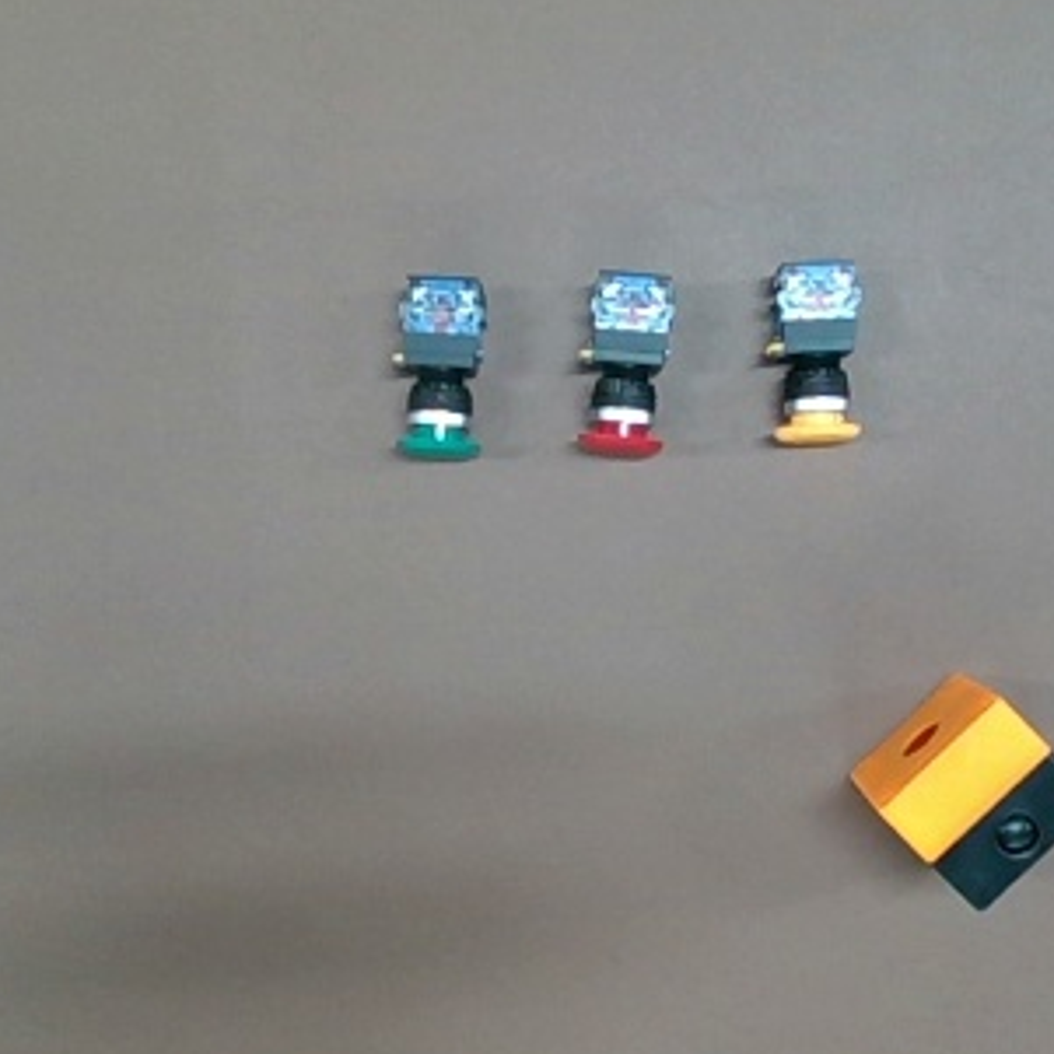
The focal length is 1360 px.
[request] Tell me if the orange block @ column 961, row 747 would slide into a 0.14 m opening without touching the sides. (Y/N)
[reply] Y
